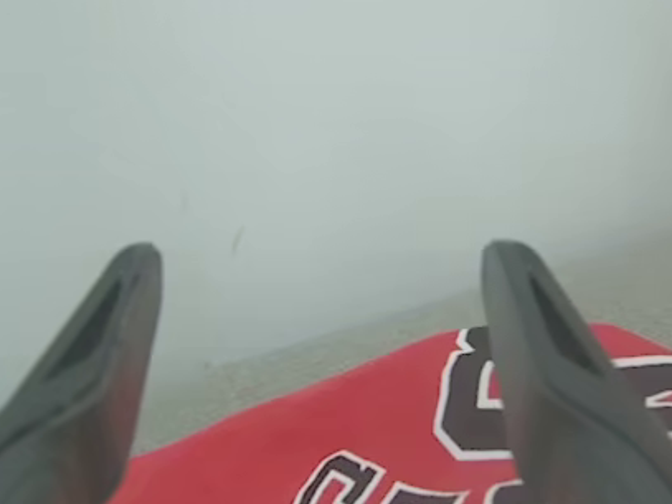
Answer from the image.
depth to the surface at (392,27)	554 mm
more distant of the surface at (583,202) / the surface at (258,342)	the surface at (583,202)
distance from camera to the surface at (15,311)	502 mm
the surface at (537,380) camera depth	84 mm
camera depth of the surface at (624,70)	659 mm
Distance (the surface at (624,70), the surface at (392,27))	224 mm
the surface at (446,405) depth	251 mm
